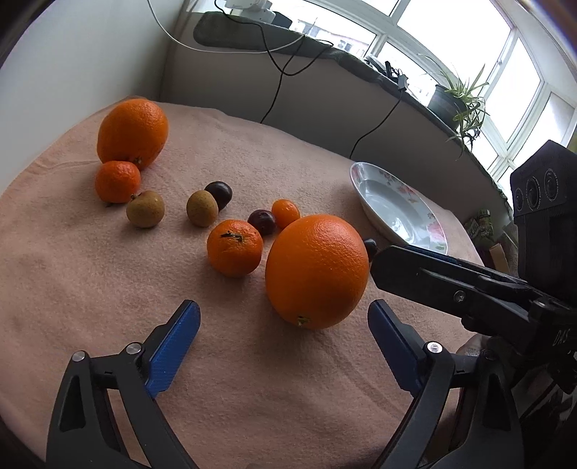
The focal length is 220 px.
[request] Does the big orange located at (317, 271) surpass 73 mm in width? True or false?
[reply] false
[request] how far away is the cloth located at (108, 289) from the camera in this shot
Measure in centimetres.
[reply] approximately 10.3 cm
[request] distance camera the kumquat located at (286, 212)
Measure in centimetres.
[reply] approximately 18.9 cm
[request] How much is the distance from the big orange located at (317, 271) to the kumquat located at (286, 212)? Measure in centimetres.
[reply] approximately 9.2 cm
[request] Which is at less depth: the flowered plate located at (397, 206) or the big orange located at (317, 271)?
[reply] the big orange
